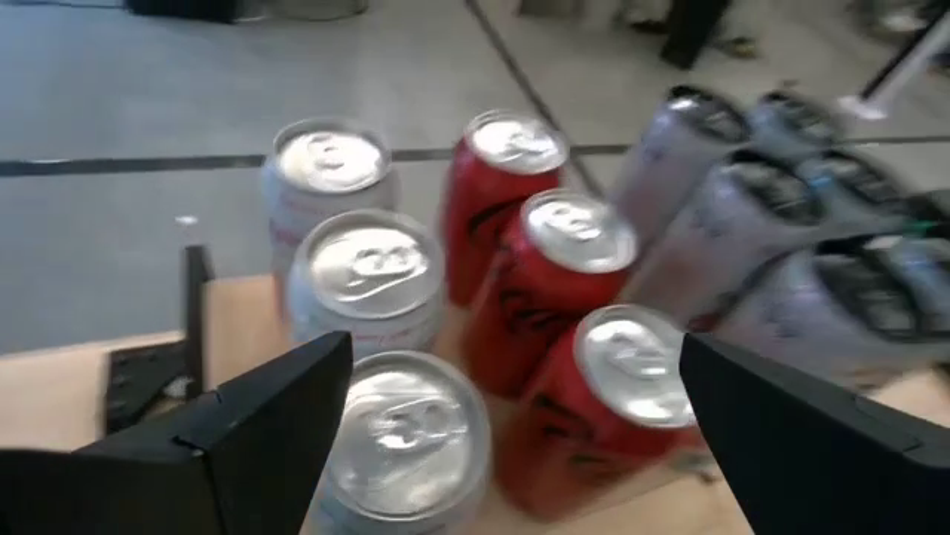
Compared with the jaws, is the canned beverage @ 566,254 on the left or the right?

right

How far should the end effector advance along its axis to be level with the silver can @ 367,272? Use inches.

around 3.1 in

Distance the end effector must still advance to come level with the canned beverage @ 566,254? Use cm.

around 10.7 cm

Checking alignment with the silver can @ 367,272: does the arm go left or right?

left

